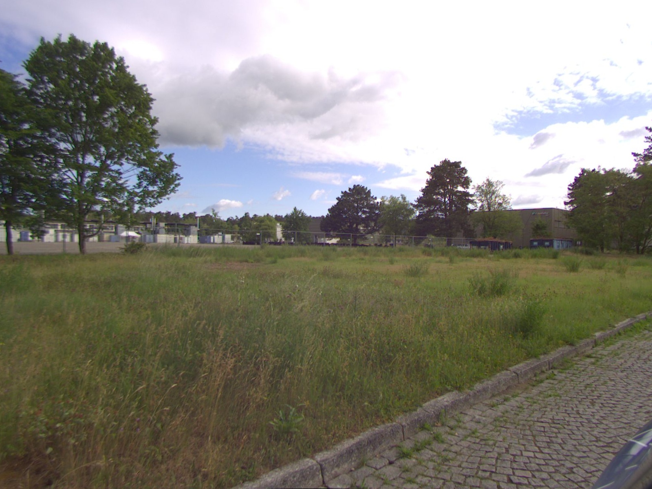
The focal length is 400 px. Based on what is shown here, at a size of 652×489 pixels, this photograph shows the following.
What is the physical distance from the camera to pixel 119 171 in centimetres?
2184

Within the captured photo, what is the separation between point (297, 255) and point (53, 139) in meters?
15.8

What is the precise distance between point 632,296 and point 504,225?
74743 mm

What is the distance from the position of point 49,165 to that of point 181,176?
22.9ft

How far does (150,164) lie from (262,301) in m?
18.0

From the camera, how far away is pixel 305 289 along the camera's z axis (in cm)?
782

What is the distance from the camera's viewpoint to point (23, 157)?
19.8 m

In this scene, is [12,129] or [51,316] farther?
[12,129]

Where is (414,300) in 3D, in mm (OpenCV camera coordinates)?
(1556, 962, 7204)

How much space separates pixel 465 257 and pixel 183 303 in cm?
2577

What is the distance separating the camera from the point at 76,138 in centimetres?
2254

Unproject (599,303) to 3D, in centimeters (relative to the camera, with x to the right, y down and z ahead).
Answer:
(594, 124, 895)

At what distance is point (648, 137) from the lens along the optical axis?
6004cm

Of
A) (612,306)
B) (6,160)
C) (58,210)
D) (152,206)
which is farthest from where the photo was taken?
(152,206)

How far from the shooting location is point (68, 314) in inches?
219

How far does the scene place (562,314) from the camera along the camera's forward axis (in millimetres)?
7121

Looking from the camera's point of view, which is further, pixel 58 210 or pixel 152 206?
pixel 152 206

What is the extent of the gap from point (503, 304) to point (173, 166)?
22.3 meters

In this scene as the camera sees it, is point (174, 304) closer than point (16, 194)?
Yes

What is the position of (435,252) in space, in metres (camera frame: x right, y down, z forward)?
(9.28, 0.61, 34.67)

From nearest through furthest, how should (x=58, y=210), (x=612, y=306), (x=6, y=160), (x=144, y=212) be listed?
(x=612, y=306) → (x=6, y=160) → (x=58, y=210) → (x=144, y=212)

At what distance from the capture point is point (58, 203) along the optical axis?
1911 cm

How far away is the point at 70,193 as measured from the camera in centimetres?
1845
